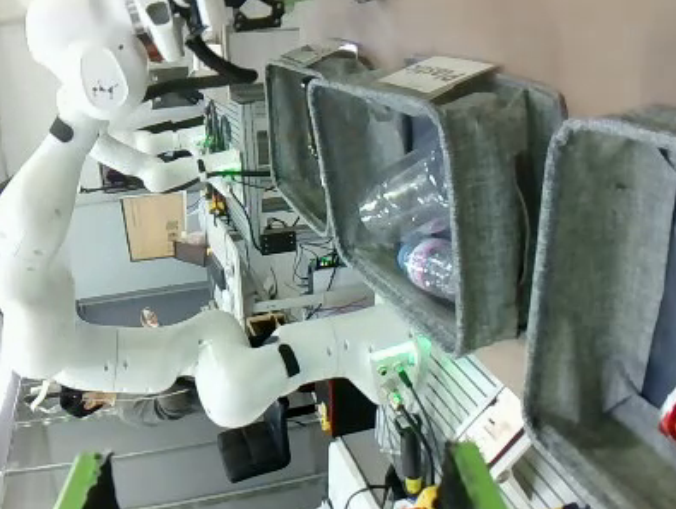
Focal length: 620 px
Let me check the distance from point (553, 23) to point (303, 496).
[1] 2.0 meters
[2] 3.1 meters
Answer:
[2]
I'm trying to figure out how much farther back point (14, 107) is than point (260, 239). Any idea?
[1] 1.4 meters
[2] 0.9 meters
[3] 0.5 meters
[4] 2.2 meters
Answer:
[4]
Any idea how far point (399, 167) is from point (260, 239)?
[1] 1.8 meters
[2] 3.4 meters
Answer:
[1]
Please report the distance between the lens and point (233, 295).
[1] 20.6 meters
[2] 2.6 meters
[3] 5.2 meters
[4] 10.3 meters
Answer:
[2]
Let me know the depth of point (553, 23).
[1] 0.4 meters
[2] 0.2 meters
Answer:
[1]
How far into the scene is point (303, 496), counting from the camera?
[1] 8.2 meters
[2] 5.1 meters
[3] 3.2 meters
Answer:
[3]
